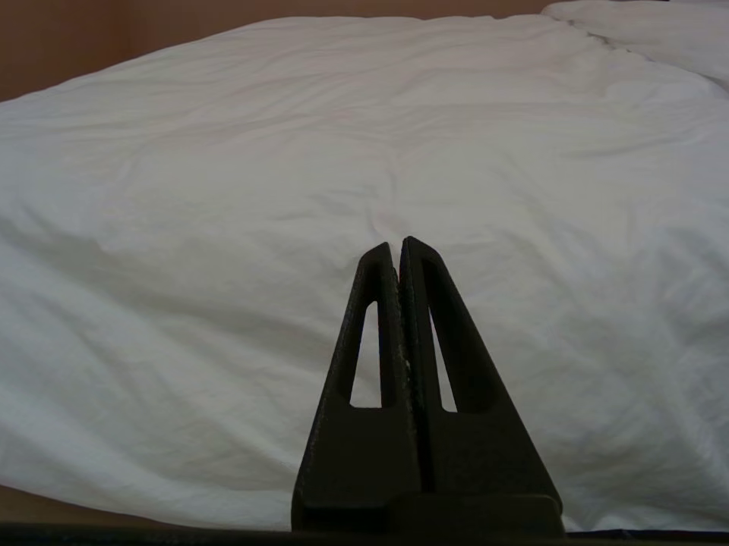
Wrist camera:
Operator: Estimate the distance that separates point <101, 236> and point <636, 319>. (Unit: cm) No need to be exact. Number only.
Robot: 49
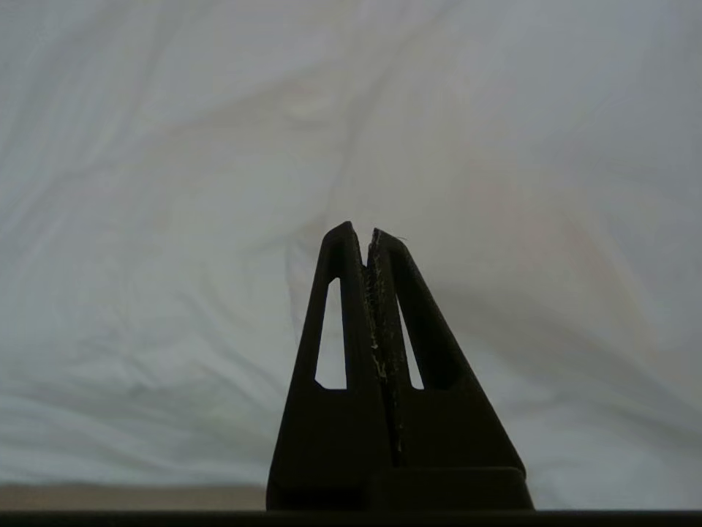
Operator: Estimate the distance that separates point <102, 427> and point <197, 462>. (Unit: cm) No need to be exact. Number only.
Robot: 13
